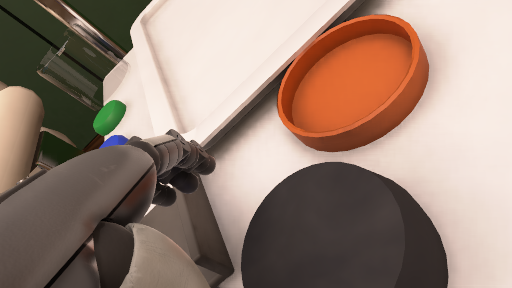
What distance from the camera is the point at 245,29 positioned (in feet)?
1.29

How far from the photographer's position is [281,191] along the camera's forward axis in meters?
0.19

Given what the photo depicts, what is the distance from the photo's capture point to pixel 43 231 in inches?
2.44

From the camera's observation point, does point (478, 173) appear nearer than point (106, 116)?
Yes

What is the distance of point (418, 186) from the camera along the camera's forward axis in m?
0.19

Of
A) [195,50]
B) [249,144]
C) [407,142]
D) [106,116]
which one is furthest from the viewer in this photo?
[106,116]

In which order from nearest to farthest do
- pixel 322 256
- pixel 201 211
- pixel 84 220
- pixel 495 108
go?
pixel 84 220 < pixel 322 256 < pixel 495 108 < pixel 201 211

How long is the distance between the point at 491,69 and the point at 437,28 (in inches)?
2.12

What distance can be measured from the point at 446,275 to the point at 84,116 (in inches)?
101.68

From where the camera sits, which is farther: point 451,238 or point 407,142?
point 407,142

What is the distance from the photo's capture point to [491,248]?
6.06 inches

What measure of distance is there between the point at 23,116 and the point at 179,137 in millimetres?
668

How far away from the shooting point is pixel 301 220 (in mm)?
173

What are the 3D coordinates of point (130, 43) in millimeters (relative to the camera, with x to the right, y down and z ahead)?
(-793, -635, 2264)

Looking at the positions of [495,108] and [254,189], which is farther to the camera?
[254,189]

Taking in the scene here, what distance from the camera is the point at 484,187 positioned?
16.8cm

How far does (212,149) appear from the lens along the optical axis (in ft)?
1.06

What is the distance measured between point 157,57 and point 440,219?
437 mm

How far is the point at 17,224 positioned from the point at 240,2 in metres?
0.43

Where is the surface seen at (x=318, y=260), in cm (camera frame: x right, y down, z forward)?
(2.7, 5.1, 15.6)

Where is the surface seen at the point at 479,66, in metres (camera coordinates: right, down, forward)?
(0.127, -0.044, 0.203)

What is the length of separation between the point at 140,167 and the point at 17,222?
0.127ft

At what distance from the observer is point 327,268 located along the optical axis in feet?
0.50
